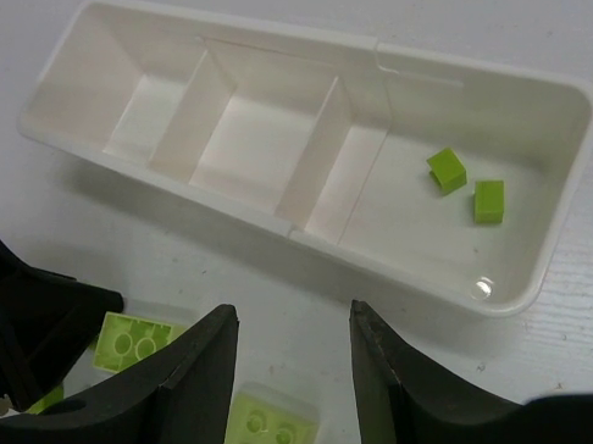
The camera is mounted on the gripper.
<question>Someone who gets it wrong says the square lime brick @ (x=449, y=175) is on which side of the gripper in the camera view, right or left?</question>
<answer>left</answer>
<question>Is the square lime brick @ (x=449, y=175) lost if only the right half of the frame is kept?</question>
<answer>no</answer>
